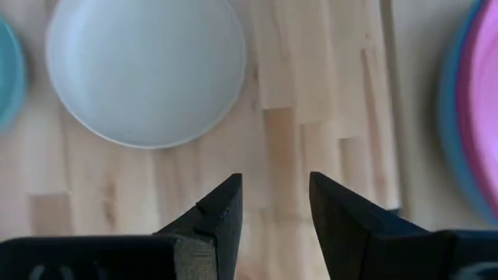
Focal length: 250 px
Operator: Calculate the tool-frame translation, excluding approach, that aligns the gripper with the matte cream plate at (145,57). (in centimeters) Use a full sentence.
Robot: The in-plane displacement from the gripper axis to the matte cream plate at (145,57) amounts to 13.6 cm left and 4.4 cm up.
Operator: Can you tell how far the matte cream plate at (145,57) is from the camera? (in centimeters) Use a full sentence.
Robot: Measured from the camera, the matte cream plate at (145,57) is 29.1 cm away.
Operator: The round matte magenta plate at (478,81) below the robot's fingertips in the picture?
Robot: No.
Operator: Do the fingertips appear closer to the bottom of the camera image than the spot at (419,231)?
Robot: No.
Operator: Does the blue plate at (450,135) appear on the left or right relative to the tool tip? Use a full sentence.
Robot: Relative to the gripper, the blue plate at (450,135) is on the right.
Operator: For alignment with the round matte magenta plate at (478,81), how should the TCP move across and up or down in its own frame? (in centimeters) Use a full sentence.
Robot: The in-plane displacement from the gripper axis to the round matte magenta plate at (478,81) amounts to 11.1 cm right and 3.8 cm up.
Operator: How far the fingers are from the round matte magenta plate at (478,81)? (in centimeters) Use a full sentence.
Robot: From the fingertips, the distance to the round matte magenta plate at (478,81) comes to 12.5 cm.
